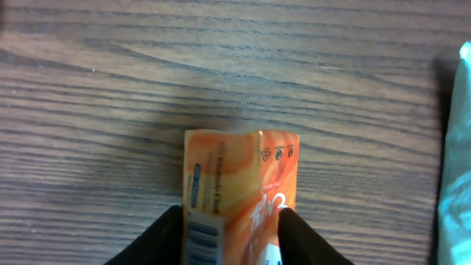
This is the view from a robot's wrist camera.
Question: What left/right and up/down correction puts the orange packet at [241, 165] dead ahead of the jaws? Report lengths in inches. Roughly is fine. Just the number. Positive means right and down.
Answer: (0, -1)

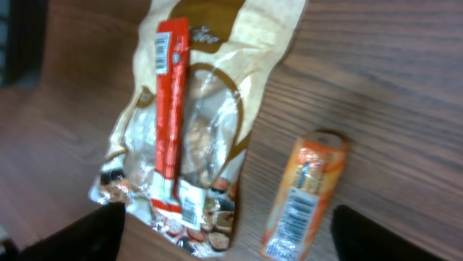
Question: What left/right and up/down correction puts the orange packet at [317, 159] dead ahead of the jaws? Report lengths in inches. Roughly is fine. Just the number. Use signs: + is right and down.
Answer: (2, 0)

